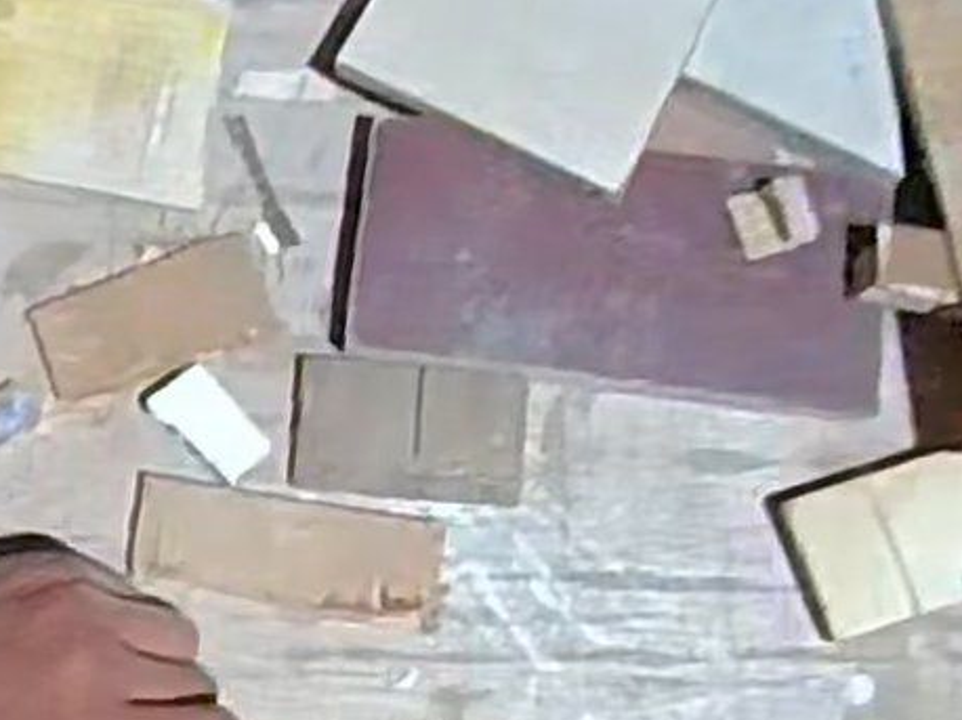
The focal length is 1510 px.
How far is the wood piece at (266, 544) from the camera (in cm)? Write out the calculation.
Edges: (128, 526), (441, 576)
True size ~ 11.2 cm
Size in pixels = sqrt((441 - 128)**2 + (576 - 526)**2) = 317 px
Depth = focal length * true size / size in pixels = 1510 * 11.2 / 317 = 53.4 cm
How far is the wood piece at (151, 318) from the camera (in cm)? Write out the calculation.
Edges: (42, 364), (265, 274)
True size ~ 9.0 cm
Size in pixels = sqrt((265 - 42)**2 + (364 - 274)**2) = 240 px
Depth = focal length * true size / size in pixels = 1510 * 9.0 / 240 = 56.6 cm
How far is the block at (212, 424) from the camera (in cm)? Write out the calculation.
Edges: (161, 377), (255, 469)
True size ~ 4.8 cm
Size in pixels = sqrt((255 - 161)**2 + (469 - 377)**2) = 132 px
Depth = focal length * true size / size in pixels = 1510 * 4.8 / 132 = 54.9 cm
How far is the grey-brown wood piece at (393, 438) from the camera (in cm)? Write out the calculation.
Edges: (291, 419), (525, 442)
True size ~ 8.6 cm
Size in pixels = sqrt((525 - 291)**2 + (442 - 419)**2) = 235 px
Depth = focal length * true size / size in pixels = 1510 * 8.6 / 235 = 55.3 cm
